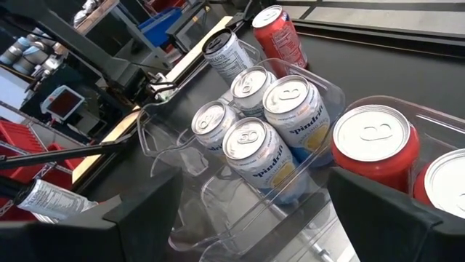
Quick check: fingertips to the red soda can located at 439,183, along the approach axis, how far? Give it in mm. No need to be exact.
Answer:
30 mm
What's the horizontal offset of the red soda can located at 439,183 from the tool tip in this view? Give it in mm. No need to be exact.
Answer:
right: 119 mm
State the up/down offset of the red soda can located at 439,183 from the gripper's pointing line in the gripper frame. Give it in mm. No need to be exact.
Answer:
down: 25 mm
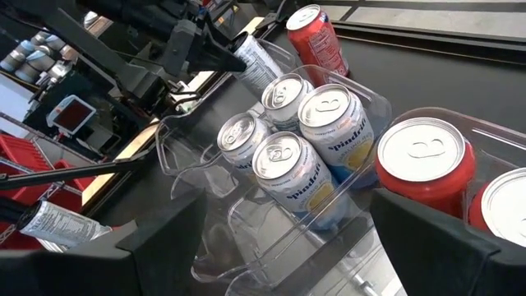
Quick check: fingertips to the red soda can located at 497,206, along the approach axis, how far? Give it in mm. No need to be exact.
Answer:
30 mm
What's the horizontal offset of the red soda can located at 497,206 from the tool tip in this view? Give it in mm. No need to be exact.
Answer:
right: 119 mm
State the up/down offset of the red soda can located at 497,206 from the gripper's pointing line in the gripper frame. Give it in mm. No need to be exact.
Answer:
down: 25 mm
